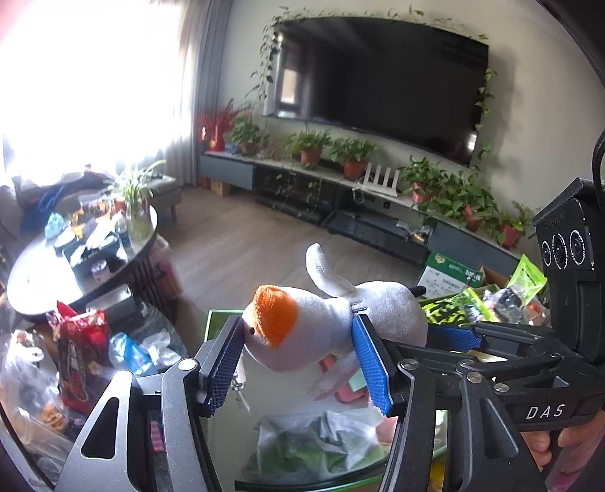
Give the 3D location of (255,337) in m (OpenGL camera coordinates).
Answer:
(-0.020, -0.035, -0.098)

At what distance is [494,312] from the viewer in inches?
9.88

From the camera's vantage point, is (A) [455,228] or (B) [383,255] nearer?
(A) [455,228]

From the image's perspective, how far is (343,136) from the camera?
57.56 inches

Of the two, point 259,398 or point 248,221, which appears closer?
point 259,398

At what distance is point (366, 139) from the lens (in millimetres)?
1393

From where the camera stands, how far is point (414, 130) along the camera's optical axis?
118.1 centimetres

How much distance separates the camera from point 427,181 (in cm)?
115.5

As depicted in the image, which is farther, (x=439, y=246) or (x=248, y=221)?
(x=248, y=221)

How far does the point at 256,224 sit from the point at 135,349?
4.485 feet

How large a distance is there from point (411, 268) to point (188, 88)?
2.495 m

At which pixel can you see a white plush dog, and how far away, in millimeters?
[325, 322], 107 millimeters

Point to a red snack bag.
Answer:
(81, 356)

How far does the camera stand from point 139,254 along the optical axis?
0.597 m

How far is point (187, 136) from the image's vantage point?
1890 millimetres

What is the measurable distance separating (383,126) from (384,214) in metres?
0.633

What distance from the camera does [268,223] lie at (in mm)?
1694

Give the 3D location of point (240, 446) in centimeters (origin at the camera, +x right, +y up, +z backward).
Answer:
(-5.9, -18.4, -16.9)

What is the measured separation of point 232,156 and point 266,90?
0.649 meters

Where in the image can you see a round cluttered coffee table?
[45,273]
